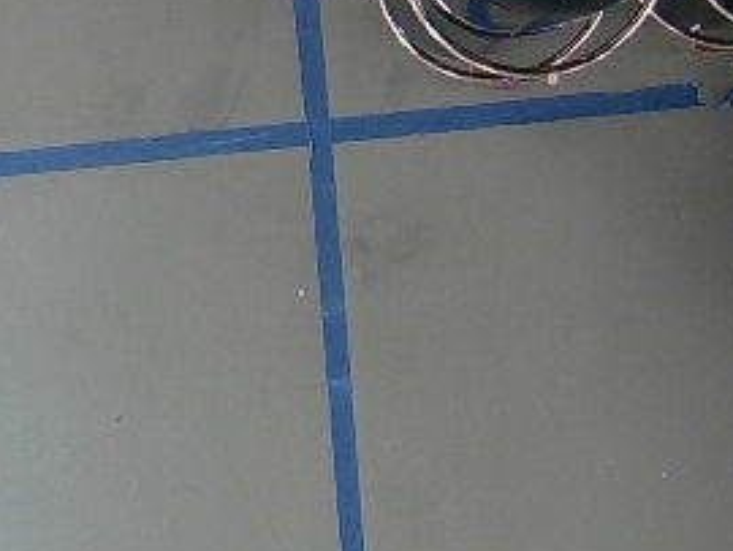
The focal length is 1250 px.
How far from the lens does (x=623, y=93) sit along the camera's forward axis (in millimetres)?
512

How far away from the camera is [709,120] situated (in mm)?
518

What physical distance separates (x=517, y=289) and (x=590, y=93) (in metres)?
0.08

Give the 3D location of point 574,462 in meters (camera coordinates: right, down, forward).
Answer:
(0.086, 0.078, 0.532)

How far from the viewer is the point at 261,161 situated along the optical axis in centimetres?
50.3

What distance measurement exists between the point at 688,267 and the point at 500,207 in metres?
0.08

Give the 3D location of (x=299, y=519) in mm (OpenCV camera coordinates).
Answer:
(-28, 103, 524)

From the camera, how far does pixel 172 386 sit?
0.51 meters

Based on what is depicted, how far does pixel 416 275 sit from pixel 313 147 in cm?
6.7

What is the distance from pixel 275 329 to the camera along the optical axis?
1.681 ft

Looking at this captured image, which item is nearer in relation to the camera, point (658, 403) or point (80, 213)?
point (80, 213)

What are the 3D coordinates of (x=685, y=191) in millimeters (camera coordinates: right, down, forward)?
(128, -34, 521)

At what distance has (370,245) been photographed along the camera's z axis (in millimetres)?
512

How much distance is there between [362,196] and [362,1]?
0.253ft

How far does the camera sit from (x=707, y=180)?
0.52 m

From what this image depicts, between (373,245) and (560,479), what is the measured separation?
127mm

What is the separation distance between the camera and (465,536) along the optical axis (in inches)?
20.95

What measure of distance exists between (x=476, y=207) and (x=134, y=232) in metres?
0.14

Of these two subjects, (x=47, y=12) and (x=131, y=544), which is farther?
(x=131, y=544)

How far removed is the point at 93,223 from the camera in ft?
1.64

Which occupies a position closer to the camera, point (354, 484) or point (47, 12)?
point (47, 12)
